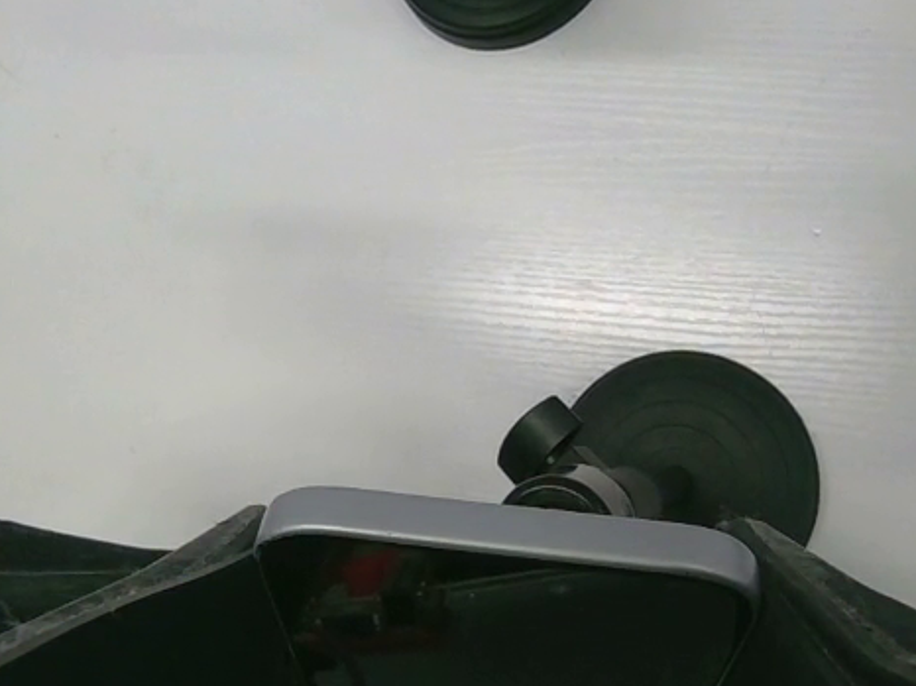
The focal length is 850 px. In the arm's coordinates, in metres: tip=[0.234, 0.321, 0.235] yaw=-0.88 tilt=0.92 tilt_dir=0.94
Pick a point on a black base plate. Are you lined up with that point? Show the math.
Black base plate: at (683, 411)
Spot straight below the gripper: (507, 536)
Offset right in the picture ≈ 0.003 m
Offset up in the picture ≈ 0.029 m
Picture right, in the arm's axes = (cos(yaw), sin(yaw)) = (cos(-0.88), sin(-0.88)) = (0.637, -0.771)
Picture up, in the arm's axes = (-sin(yaw), cos(yaw)) = (0.771, 0.637)
Move = offset right · picture right + offset up · picture up = 0.003 · (0.637, -0.771) + 0.029 · (0.771, 0.637) = (0.024, 0.016) m
New position = tip + move = (0.234, 0.321) + (0.024, 0.016) = (0.258, 0.337) m
Distance to move = √(0.024² + 0.016²) = 0.029 m
Lined up (within 0.02 m)? 0.029 ≥ 0.02, so no
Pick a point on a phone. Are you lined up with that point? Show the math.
Phone: at (514, 637)
Spot straight below the gripper: (507, 536)
Offset right in the picture ≈ 0.011 m
Offset up in the picture ≈ -0.010 m
Picture right, in the arm's axes = (cos(yaw), sin(yaw)) = (cos(-0.88), sin(-0.88)) = (0.637, -0.771)
Picture up, in the arm's axes = (-sin(yaw), cos(yaw)) = (0.771, 0.637)
Move = offset right · picture right + offset up · picture up = 0.011 · (0.637, -0.771) + (-0.010) · (0.771, 0.637) = (-0.001, -0.015) m
New position = tip + move = (0.234, 0.321) + (-0.001, -0.015) = (0.233, 0.306) m
Distance to move = √((-0.001)² + (-0.015)²) = 0.015 m
Lined up (within 0.02 m)? 0.015 < 0.02, so yes
